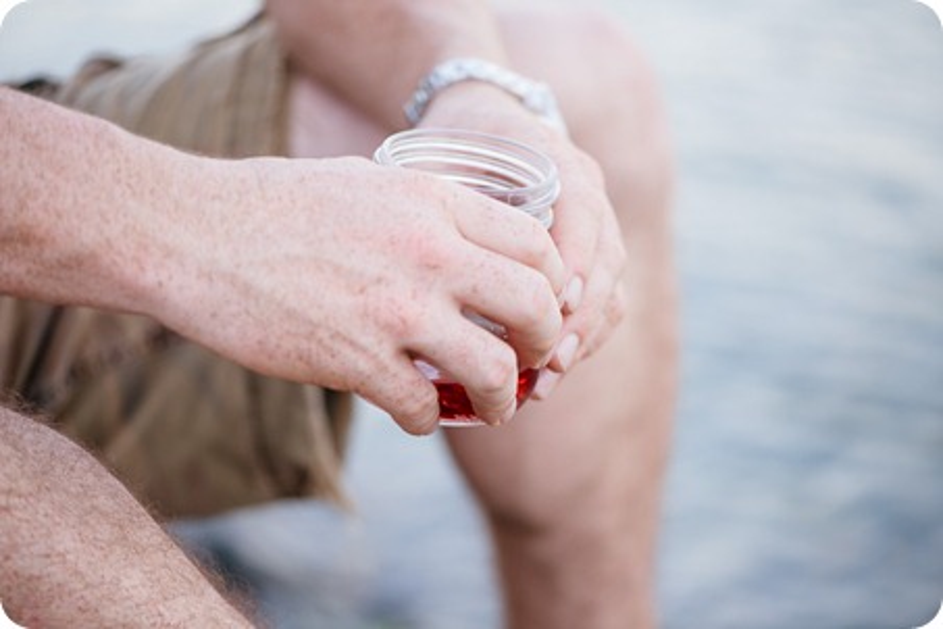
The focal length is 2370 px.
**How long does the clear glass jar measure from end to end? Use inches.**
About 4.9 in

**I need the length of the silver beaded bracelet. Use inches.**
About 2.5 in

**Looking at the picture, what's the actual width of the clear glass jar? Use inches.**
About 3.1 in

